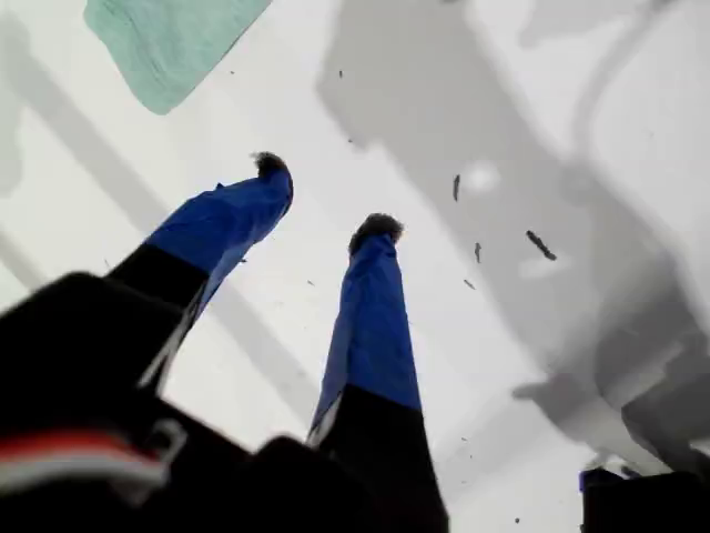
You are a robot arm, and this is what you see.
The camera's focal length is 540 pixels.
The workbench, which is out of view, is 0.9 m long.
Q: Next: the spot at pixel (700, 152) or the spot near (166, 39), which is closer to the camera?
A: The spot at pixel (700, 152).
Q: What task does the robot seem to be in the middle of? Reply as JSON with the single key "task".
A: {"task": "clearing small dark bits off a white surface"}
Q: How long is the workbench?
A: The workbench is 0.9 m long.
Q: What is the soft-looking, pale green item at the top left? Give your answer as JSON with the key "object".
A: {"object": "cloth"}
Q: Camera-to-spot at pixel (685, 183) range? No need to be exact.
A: 7 inches.
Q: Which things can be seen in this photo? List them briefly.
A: Gripper fingers, a pale green cloth, dark bits, a white surface
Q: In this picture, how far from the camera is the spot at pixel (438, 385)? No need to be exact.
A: 10 inches.
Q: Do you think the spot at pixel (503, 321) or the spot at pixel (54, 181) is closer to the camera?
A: The spot at pixel (503, 321).
